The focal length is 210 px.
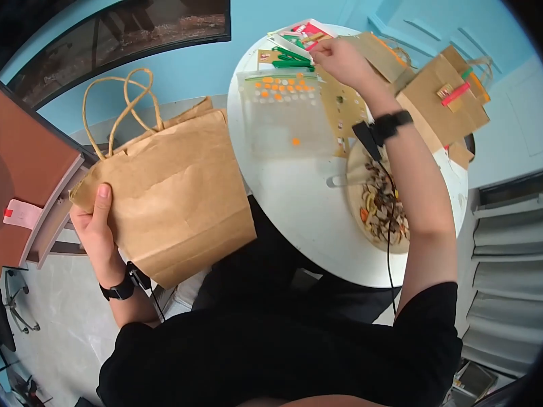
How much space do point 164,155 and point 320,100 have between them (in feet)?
1.296

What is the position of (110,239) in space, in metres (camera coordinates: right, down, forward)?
(-0.205, 0.046, 0.206)

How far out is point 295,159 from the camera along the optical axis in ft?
1.396

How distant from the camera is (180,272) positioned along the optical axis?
0.328 meters

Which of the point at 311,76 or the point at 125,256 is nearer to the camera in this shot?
the point at 125,256

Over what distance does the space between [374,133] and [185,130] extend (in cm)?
26.5

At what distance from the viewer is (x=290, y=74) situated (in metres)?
0.444

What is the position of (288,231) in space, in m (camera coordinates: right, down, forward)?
(0.035, 0.055, 0.411)

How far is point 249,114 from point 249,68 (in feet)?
0.514

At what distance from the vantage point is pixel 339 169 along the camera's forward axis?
438mm

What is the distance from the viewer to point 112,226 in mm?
218

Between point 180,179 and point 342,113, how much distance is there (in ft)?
1.367

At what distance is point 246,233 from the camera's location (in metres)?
0.360

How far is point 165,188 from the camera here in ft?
0.738

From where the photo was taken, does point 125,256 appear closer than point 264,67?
Yes

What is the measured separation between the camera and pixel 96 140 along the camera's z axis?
0.830 meters

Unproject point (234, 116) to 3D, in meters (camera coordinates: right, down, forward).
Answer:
(-0.078, -0.191, 0.424)

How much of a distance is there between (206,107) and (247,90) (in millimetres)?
280

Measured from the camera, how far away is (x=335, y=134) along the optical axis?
1.475 feet

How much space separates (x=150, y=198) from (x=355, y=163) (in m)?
0.387
